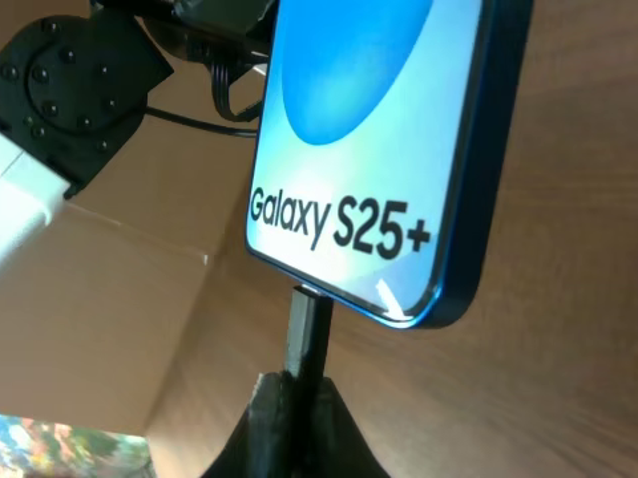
### How far does the camera sit from the spot at [315, 258]? [mm] Roughly is fine.
about 86mm

### What's the distance to the spot at [124, 53] from the camera position? [mm] Roughly is fine.
about 193mm

### Which would the camera see as farther away: the spot at [114, 391] or the spot at [44, 116]?
the spot at [114, 391]

### Give the depth of the spot at [503, 193] relative to the camera. [mm] Roughly is fine.
about 367mm

### How far away does the spot at [382, 349] sit from the point where this was shot? [mm] Roughly is fine.
about 416mm

### What distance separates the spot at [263, 243] from the camera? [mm] Roughly is fine.
about 106mm

